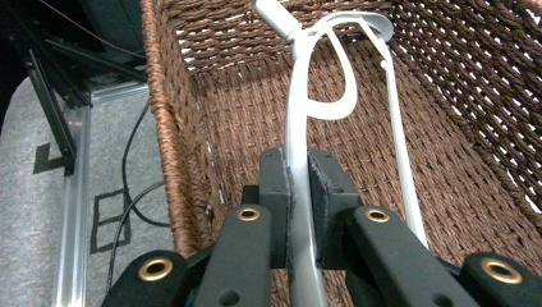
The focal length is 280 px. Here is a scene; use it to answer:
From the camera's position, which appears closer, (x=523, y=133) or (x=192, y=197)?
(x=192, y=197)

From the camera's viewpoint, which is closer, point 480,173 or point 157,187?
point 480,173

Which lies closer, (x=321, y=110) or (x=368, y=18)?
(x=321, y=110)

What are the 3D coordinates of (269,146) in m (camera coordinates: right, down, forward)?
(-0.001, -0.006, 0.265)

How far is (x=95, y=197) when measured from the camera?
3.157 ft

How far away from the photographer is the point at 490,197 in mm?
234

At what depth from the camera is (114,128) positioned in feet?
3.687

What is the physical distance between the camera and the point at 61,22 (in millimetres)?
991

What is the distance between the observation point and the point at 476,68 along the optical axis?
9.60 inches

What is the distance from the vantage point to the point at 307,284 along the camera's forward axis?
0.078 meters

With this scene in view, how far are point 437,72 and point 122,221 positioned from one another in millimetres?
962

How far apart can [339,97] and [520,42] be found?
0.147 m

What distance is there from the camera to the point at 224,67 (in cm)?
31.7

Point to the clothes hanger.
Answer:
(301,128)

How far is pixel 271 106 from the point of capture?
291mm

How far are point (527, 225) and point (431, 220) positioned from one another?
7.5cm

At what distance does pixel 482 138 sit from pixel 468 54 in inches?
3.08

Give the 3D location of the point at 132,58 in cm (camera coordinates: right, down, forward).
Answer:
(-59.1, -40.8, 118.4)
